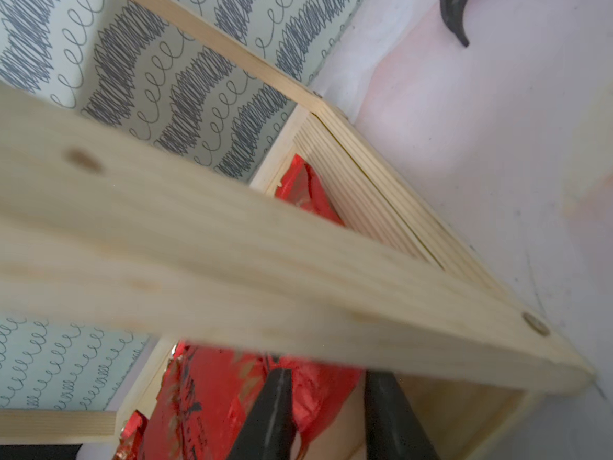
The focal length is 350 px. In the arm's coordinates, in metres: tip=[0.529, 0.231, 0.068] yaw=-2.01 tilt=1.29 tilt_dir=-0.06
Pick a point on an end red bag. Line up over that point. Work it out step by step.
End red bag: pixel (206, 415)
Spot straight below the gripper: (432, 400)
Error right in the image ≈ -0.065 m
Error up in the image ≈ -0.003 m
Image right, in the arm's axes = (cos(yaw), sin(yaw)) = (cos(-2.01), sin(-2.01)) = (-0.425, -0.905)
Image up, in the arm's axes = (-sin(yaw), cos(yaw)) = (0.905, -0.425)
Move = error right · image right + error up · image up = -0.065 · (-0.425, -0.905) + (-0.003) · (0.905, -0.425) = (0.025, 0.060) m
New position = tip + move = (0.529, 0.231) + (0.025, 0.060) = (0.554, 0.291) m
Distance to move = √(0.025² + 0.060²) = 0.065 m
Lined up to begin with (within 0.02 m)? 0.065 ≥ 0.02, so no
